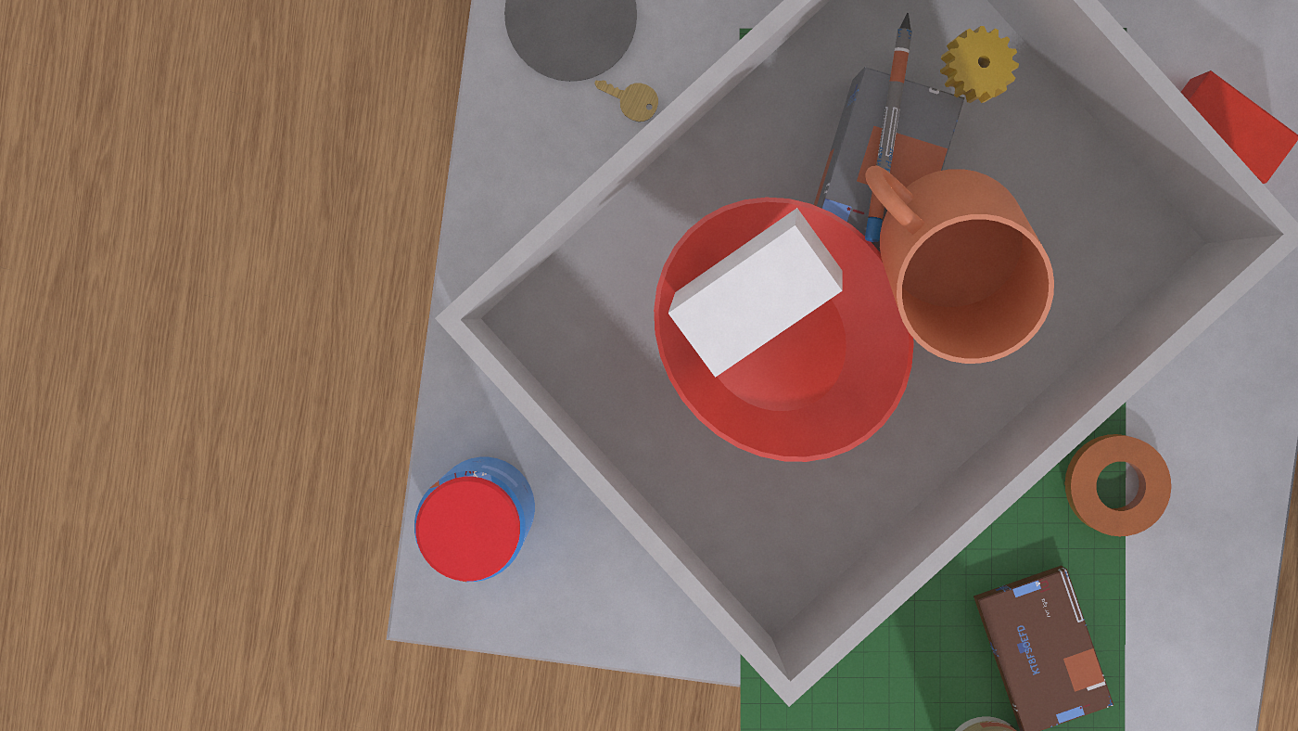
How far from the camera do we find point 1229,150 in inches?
48.49

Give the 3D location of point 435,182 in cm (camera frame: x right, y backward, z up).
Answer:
(-19.9, -201.8, 17.1)

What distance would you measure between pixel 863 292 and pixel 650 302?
0.153 meters

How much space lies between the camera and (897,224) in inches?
49.52

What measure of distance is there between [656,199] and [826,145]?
0.115 metres

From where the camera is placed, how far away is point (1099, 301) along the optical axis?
1.400 m

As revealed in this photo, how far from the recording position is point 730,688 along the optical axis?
203.2 cm

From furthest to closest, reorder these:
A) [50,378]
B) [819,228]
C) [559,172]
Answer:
[50,378], [559,172], [819,228]

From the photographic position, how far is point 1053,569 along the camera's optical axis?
4.602 ft

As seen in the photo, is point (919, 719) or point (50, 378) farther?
point (50, 378)

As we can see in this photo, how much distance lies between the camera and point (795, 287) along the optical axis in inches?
47.85

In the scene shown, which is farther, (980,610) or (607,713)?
(607,713)

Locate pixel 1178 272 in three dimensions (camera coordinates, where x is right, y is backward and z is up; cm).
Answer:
(34.0, -138.8, 6.0)

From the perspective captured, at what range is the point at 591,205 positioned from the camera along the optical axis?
1.273 metres

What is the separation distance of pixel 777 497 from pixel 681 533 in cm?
6.6

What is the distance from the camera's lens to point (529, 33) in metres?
1.392

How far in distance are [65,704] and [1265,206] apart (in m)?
1.267
